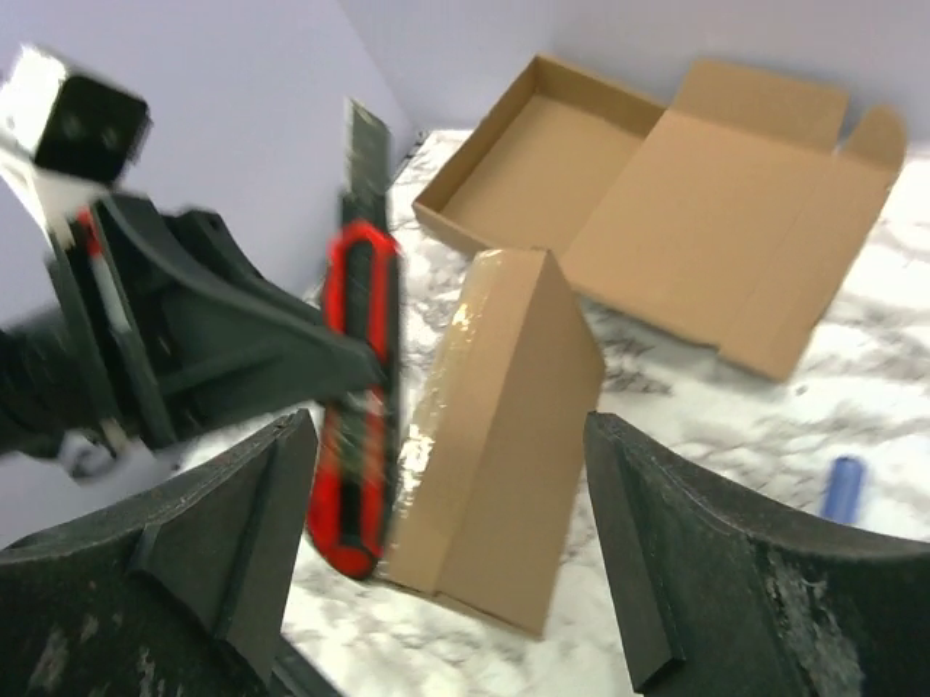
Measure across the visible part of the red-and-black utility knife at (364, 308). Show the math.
Physical size ≈ 17.9 cm
Endpoints: (347, 575), (377, 120)
Apparent size = √((377 − 347)² + (575 − 120)²) = 456 px
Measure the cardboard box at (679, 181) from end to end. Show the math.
Physical size ≈ 43.3 cm
Endpoints: (496, 105), (856, 254)
Apparent size = √((856 − 496)² + (254 − 105)²) = 390 px
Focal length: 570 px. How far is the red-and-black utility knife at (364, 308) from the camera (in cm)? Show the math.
Distance = focal length × physical size ÷ apparent size = 570 × 17.9 ÷ 456 = 22.4 cm
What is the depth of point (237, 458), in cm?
10.9
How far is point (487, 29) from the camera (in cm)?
73.1
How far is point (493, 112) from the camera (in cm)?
69.6
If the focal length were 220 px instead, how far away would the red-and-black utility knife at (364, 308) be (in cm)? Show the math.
Distance = focal length × physical size ÷ apparent size = 220 × 17.9 ÷ 456 = 8.6 cm
